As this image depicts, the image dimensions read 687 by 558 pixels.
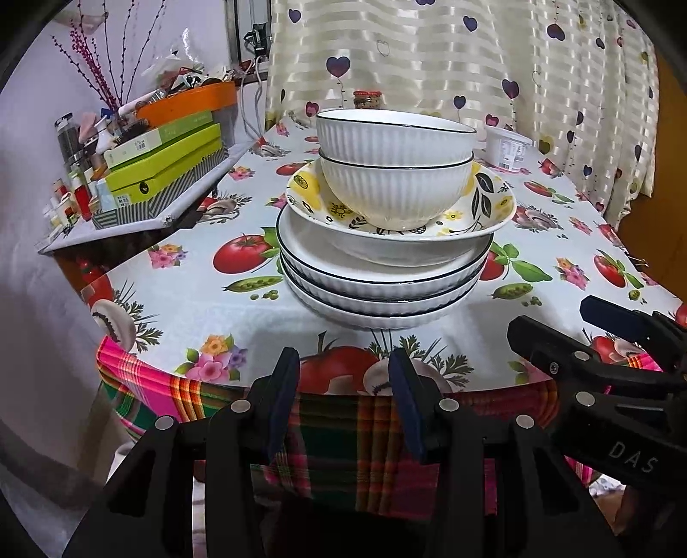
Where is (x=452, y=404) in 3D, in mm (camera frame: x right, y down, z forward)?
(35, 37, 73)

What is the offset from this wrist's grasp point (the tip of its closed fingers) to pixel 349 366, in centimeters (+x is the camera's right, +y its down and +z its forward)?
(0.6, 1.8, 4.1)

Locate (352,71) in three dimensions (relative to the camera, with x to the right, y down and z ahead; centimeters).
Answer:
(3.0, -58.1, 52.9)

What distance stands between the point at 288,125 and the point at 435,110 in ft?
1.402

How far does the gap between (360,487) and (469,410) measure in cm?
16.2

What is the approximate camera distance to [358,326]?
0.645 ft

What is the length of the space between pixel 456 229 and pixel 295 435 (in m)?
0.199

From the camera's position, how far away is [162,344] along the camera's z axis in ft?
0.597

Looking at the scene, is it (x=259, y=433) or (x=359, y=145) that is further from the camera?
(x=359, y=145)

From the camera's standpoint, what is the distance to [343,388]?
157 millimetres

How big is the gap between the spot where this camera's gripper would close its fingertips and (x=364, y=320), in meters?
0.043

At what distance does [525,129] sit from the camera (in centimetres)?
55.0

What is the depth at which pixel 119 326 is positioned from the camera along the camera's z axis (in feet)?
0.550

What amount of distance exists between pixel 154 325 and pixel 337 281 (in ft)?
0.571

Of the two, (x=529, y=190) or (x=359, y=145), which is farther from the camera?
(x=529, y=190)

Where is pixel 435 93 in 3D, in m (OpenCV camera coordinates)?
(0.265, -0.552, 0.563)

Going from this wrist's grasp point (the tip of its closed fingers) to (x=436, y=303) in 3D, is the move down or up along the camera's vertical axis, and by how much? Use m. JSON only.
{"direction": "up", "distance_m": 0.025}

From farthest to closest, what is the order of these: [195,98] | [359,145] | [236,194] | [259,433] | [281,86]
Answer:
1. [281,86]
2. [195,98]
3. [236,194]
4. [359,145]
5. [259,433]

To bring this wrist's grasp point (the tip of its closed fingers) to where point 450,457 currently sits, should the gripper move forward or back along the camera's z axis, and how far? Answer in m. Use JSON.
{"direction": "back", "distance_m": 0.078}

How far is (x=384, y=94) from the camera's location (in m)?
0.581

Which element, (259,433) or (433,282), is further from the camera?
(433,282)

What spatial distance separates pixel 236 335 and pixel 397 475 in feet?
0.551

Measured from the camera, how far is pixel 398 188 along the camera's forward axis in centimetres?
14.7

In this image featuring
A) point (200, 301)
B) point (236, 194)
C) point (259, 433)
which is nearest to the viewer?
point (259, 433)

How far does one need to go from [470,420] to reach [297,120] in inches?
32.52

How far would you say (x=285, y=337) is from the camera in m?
0.192

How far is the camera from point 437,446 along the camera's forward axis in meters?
0.060
